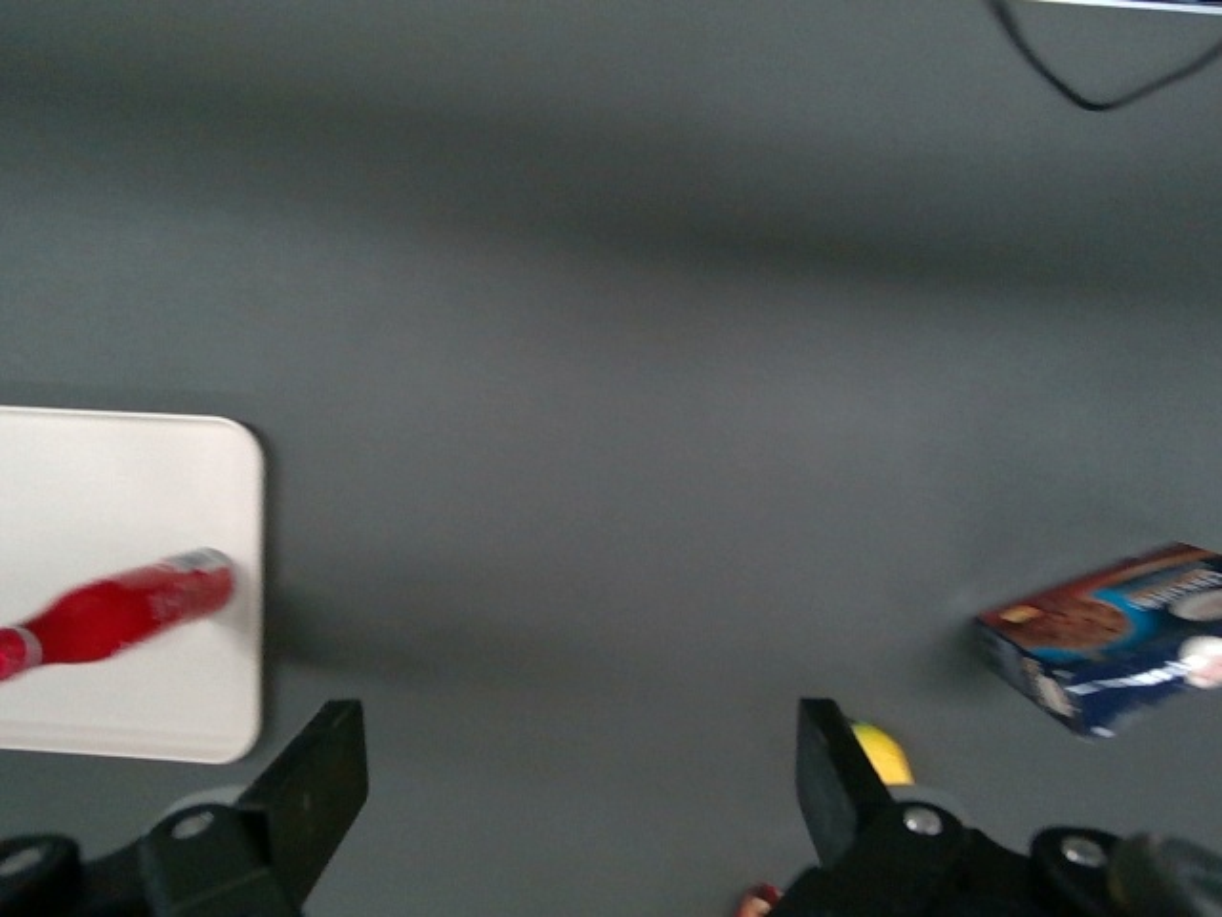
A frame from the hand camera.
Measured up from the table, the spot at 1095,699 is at 4.8 inches.
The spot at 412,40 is 0.0 inches above the table.
